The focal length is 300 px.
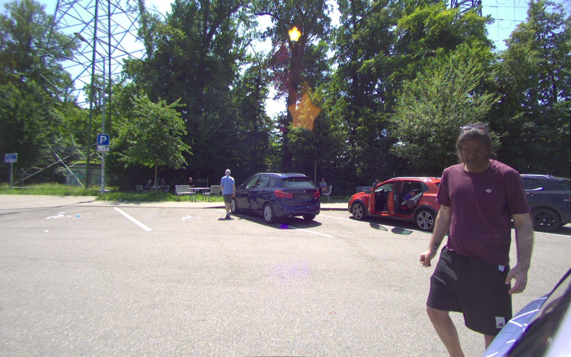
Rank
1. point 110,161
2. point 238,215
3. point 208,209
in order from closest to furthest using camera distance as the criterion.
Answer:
1. point 238,215
2. point 208,209
3. point 110,161

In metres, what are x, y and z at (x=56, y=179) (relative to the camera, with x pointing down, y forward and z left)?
(0.69, 46.48, 35.52)

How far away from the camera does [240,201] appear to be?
1093 cm

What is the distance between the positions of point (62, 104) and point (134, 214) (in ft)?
172

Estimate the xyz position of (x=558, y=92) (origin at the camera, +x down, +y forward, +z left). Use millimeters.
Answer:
(-6205, 23194, -21758)

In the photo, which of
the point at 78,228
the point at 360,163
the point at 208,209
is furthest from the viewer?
the point at 360,163

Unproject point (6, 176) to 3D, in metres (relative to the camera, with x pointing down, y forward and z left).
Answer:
(0.24, 40.02, 37.32)

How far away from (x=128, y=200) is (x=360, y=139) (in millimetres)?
18452

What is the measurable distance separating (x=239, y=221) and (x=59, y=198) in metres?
13.5

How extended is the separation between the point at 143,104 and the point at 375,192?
15.1 m

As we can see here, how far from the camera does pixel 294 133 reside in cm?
1873

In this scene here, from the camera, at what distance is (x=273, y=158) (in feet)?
104

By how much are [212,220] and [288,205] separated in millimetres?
2758

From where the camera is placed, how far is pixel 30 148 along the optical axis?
2741cm

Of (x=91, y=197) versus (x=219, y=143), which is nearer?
(x=91, y=197)

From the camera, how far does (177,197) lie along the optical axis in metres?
19.5

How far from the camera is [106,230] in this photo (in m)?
7.71

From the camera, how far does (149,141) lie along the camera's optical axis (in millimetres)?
18116

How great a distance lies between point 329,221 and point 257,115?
1839cm

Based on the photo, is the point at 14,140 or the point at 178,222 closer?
the point at 178,222

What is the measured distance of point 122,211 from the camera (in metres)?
11.9

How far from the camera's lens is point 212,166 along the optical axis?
26.3 metres

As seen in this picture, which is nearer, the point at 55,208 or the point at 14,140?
the point at 55,208
